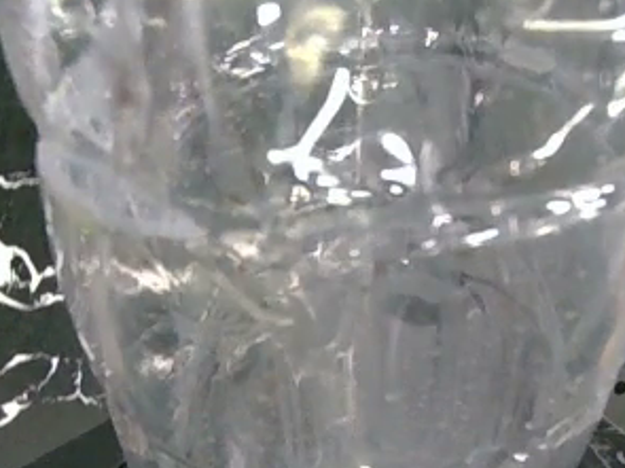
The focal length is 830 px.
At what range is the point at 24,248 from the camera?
0.31 meters

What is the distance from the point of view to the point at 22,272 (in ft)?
1.02

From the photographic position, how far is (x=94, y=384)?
1.057ft

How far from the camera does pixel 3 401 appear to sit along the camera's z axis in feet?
1.05
